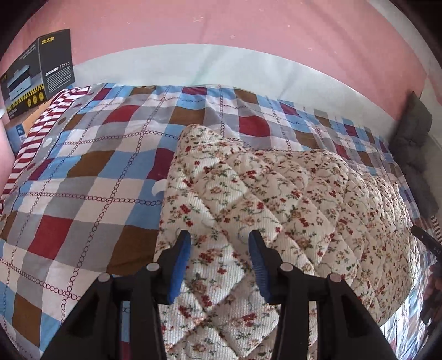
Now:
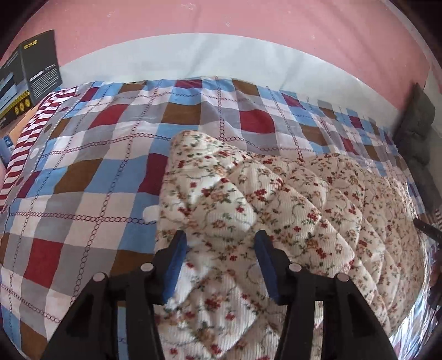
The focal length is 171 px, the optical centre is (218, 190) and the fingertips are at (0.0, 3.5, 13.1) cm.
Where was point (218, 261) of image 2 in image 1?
[214, 222]
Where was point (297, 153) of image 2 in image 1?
[288, 152]
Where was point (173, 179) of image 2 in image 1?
[180, 160]
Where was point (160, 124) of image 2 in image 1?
[168, 124]
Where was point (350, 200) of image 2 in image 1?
[331, 186]
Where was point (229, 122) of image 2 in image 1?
[229, 126]
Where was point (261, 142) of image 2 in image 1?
[257, 143]
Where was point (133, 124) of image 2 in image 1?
[144, 122]
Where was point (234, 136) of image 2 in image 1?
[233, 137]
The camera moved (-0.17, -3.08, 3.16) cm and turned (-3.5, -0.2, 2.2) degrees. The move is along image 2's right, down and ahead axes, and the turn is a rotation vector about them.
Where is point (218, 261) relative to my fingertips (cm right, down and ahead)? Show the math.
In image 1: (214, 222)
Lens distortion: small
With the camera's turn undone = (214, 222) rotated by (3.5, 0.2, -2.2) degrees = (216, 211)
Shift in y = 211 - 261 = -50 px
Pixels from centre = 211 - 190 = 21 px
Depth = (focal length × move down - pixels from centre × move ahead) / shift = (171 × (-3.08) - 21 × 3.16) / (-50) = (-526.68 - 66.36) / (-50) = -593.04 / (-50) = 11.9 cm
Right of the camera ≈ 0.0 cm
Down from the camera ≈ 5.3 cm
Offset = (right, down, depth) - fingertips = (0.0, 5.3, 11.9) - (0.0, 3.5, 13.1) = (0.0, 1.8, -1.2) cm
If I closed now, would that point be between the fingertips? maybe
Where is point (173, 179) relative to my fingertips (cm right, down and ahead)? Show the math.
In image 1: (180, 160)
Lens distortion: small
With the camera's turn undone = (180, 160) rotated by (3.5, 0.2, -2.2) degrees = (179, 151)
Shift in y = 151 - 179 = -28 px
Pixels from centre = 151 - 190 = -39 px
Depth = (focal length × move down - pixels from centre × move ahead) / shift = (171 × (-3.08) - (-39) × 3.16) / (-28) = (-526.68 - (-123.24)) / (-28) = -403.44 / (-28) = 14.4 cm
Right of the camera = (x - centre x) × depth / focal length = (173 - 218) × 14.4 / 171 = -3.8 cm
Down from the camera = (y - centre y) × depth / focal length = (179 - 190) × 14.4 / 171 = -0.9 cm
Offset = (right, down, depth) - fingertips = (-3.8, -0.9, 14.4) - (0.0, 3.5, 13.1) = (-3.8, -4.4, 1.3) cm
If I closed now, would that point be between the fingertips? no
